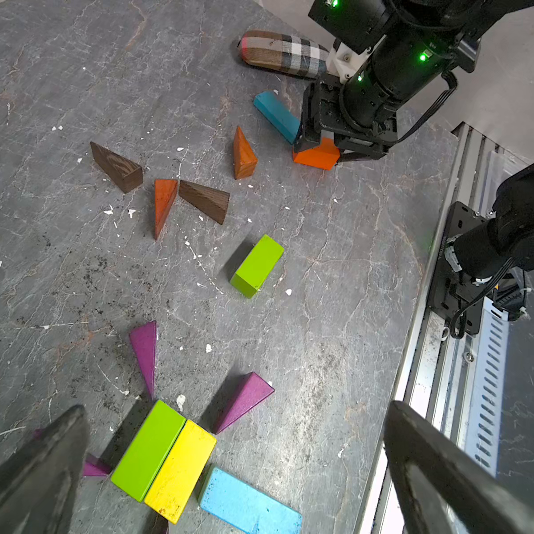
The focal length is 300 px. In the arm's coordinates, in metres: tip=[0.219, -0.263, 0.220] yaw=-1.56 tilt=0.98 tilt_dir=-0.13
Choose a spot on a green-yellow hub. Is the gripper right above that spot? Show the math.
Green-yellow hub: at (167, 461)
Going straight down, the gripper lands at: (193, 425)
Error right in the image ≈ -0.018 m
Error up in the image ≈ -0.023 m
Image right, in the arm's axes = (cos(yaw), sin(yaw)) = (cos(-1.56), sin(-1.56)) = (0.011, -1.000)
Image up, in the arm's axes = (-sin(yaw), cos(yaw)) = (1.000, 0.011)
Move = error right · image right + error up · image up = -0.018 · (0.011, -1.000) + (-0.023) · (1.000, 0.011) = (-0.023, 0.018) m
New position = tip + move = (0.219, -0.263) + (-0.023, 0.018) = (0.196, -0.245) m
Distance to move = √((-0.023)² + 0.018²) = 0.029 m
Lined up (within 0.02 m)? 0.029 ≥ 0.02, so no
